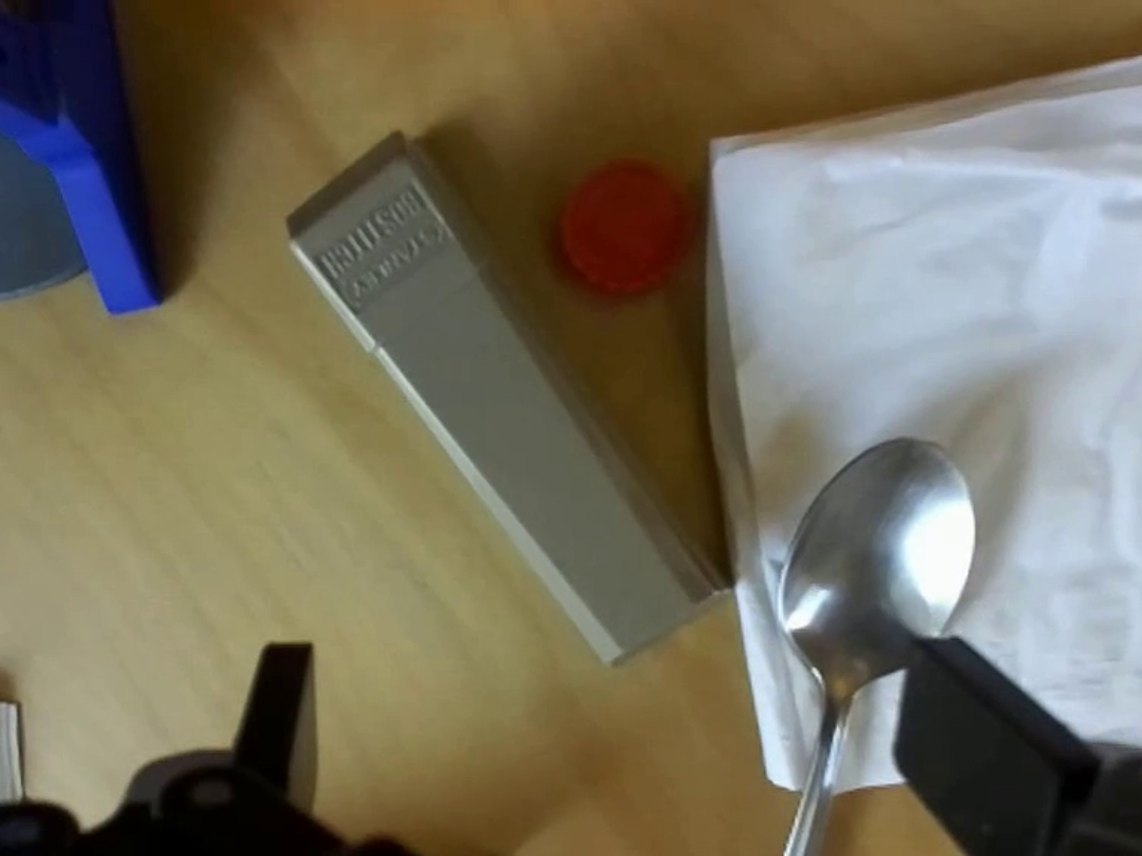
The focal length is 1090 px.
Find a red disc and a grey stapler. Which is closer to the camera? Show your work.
Red disc: pixel (624, 227), depth ≈ 26.9 cm
Grey stapler: pixel (499, 410), depth ≈ 23.7 cm
Depths: 23.7 < 26.9
Answer: grey stapler
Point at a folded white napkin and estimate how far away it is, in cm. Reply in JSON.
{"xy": [1087, 371], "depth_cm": 25.2}
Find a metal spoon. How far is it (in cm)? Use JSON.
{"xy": [870, 557], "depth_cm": 25.1}
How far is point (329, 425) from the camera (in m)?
0.293
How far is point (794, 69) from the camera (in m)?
0.262
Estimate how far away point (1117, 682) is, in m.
0.258
